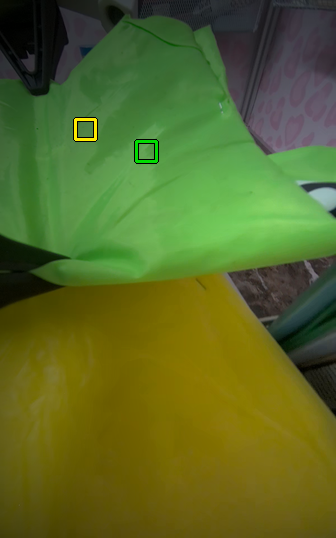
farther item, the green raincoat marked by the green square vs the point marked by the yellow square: The point marked by the yellow square.
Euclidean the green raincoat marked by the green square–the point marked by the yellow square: 5.7 centimetres.
